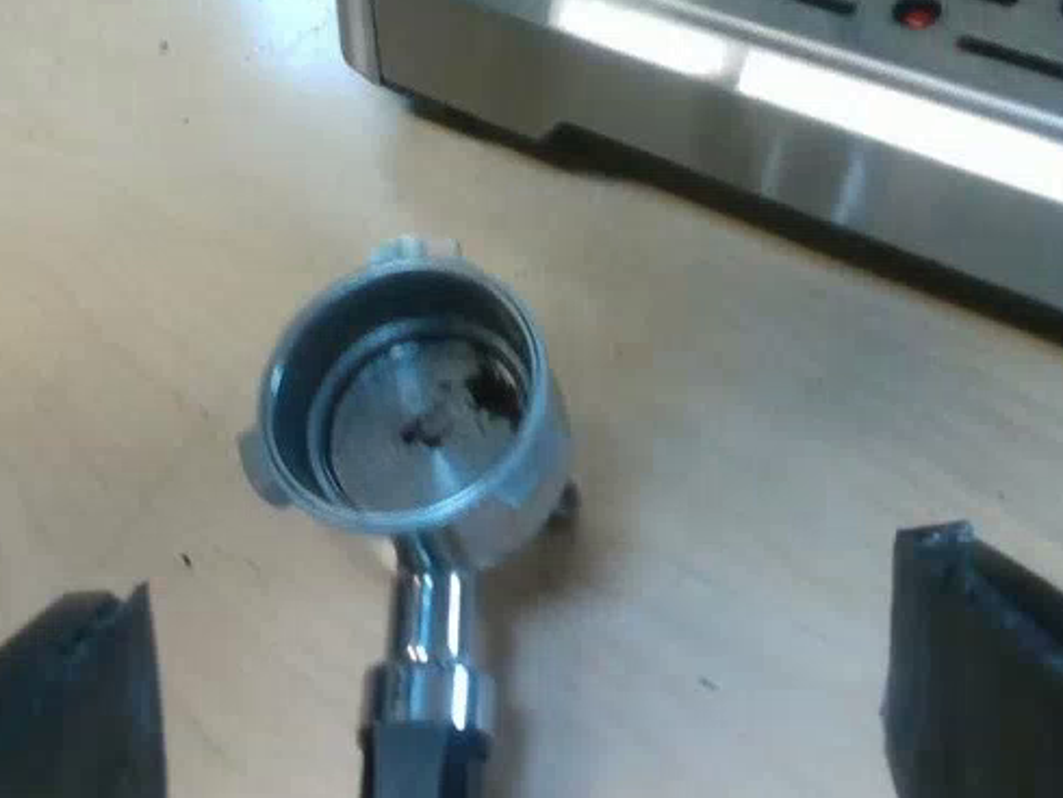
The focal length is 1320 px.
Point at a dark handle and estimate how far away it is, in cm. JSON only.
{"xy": [424, 768], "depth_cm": 24.3}
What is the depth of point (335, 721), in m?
0.292
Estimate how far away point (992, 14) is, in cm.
29.1
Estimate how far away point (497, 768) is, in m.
0.278
